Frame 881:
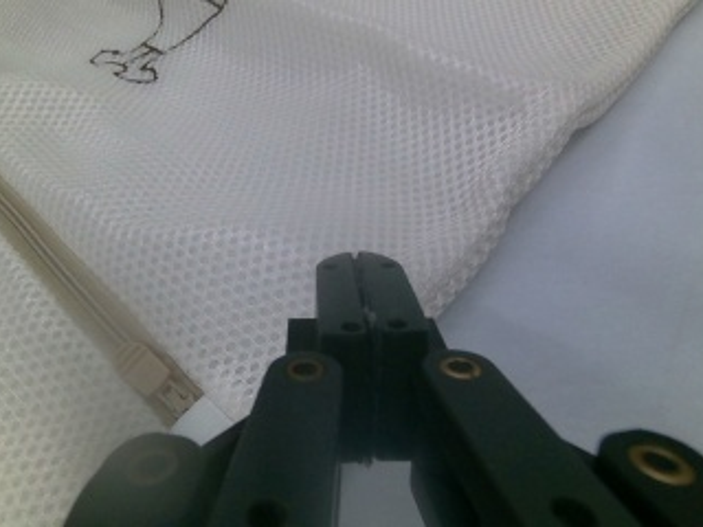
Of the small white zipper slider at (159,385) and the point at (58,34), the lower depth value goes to the small white zipper slider at (159,385).
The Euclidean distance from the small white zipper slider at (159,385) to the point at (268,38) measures 7 in.
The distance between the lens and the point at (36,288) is 5 in.
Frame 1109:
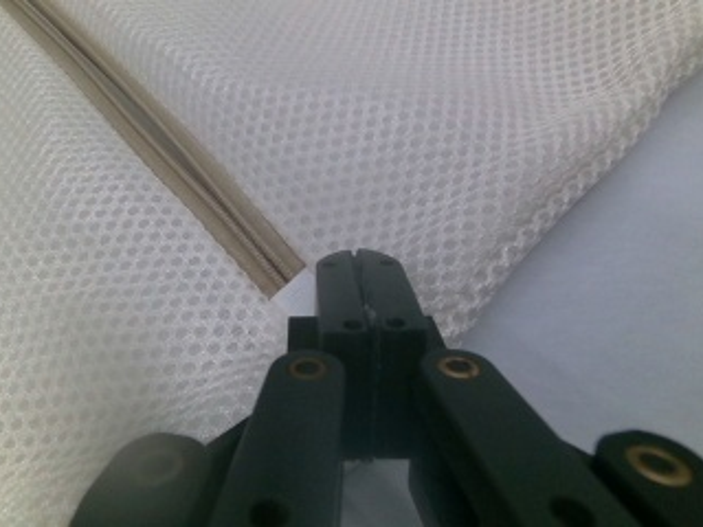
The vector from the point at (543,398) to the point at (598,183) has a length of 2 in.
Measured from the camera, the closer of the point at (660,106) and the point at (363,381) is the point at (363,381).
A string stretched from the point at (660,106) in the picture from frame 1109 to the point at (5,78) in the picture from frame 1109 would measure 8 in.
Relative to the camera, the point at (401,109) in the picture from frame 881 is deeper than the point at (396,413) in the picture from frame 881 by 5 in.
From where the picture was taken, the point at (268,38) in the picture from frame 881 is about 9 in away.
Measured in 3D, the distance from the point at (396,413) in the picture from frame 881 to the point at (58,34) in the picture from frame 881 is 11 in.
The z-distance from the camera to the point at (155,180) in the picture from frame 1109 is 5 in.
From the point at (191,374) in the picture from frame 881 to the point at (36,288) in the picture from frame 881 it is 2 in.
